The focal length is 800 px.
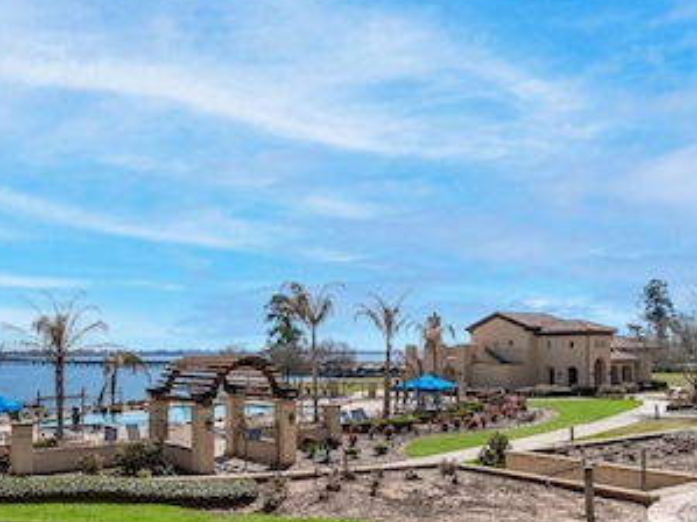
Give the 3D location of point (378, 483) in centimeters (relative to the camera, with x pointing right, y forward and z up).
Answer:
(64, 1730, -491)

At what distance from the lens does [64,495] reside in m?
14.3

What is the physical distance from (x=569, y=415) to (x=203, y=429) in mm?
23059

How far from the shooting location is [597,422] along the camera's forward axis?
35623 millimetres

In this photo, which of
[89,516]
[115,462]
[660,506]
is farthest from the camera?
[115,462]

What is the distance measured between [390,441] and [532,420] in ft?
31.8

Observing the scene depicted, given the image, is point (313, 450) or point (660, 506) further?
point (313, 450)

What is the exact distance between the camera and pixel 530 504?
15.6 metres

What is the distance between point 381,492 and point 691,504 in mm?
5773

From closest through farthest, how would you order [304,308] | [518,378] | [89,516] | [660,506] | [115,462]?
1. [89,516]
2. [660,506]
3. [115,462]
4. [304,308]
5. [518,378]

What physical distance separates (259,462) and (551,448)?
31.0 feet

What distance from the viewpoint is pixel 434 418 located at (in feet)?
115

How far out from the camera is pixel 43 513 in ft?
42.4

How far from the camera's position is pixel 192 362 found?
79.0 feet

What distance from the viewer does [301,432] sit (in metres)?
28.1

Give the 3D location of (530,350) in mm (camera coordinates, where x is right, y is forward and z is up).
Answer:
(12686, 58943, -6666)

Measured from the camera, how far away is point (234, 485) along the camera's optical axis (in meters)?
15.5

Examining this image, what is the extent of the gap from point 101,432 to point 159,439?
9210 mm

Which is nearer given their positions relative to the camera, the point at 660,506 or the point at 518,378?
the point at 660,506

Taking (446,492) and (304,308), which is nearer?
(446,492)

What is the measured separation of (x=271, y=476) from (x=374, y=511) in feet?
11.3

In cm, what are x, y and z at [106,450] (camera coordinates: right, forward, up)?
(-690, 2161, -542)

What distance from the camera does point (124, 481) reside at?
50.6 ft
